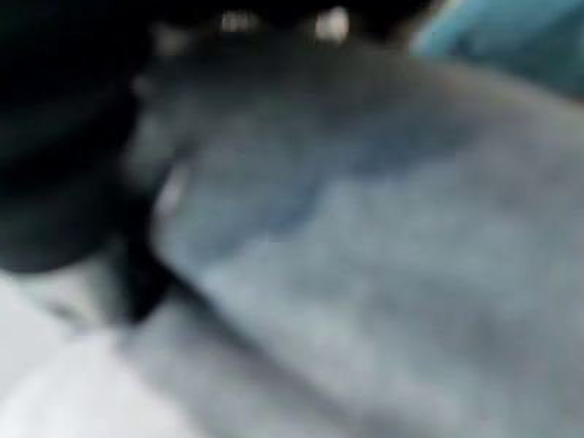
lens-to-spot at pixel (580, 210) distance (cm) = 6.6
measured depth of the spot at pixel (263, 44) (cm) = 7.9
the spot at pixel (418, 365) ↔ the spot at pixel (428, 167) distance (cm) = 2.8
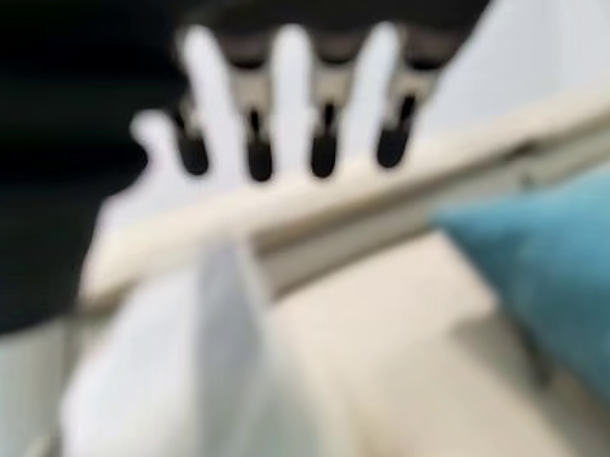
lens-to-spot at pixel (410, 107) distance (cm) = 14.4
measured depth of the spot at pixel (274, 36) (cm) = 9.0
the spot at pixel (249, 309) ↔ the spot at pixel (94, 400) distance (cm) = 6.4
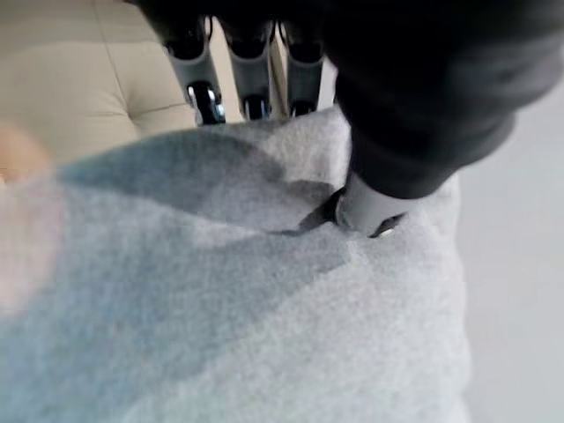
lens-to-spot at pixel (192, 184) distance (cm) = 11.2
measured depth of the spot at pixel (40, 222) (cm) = 9.9
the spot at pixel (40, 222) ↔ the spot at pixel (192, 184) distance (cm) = 5.4
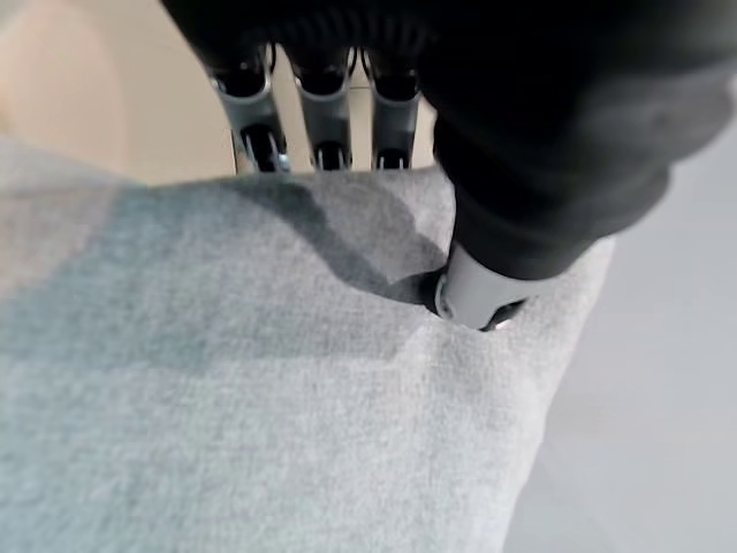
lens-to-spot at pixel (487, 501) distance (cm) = 12.5
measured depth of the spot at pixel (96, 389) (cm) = 9.7
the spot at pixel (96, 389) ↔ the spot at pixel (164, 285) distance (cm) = 3.3
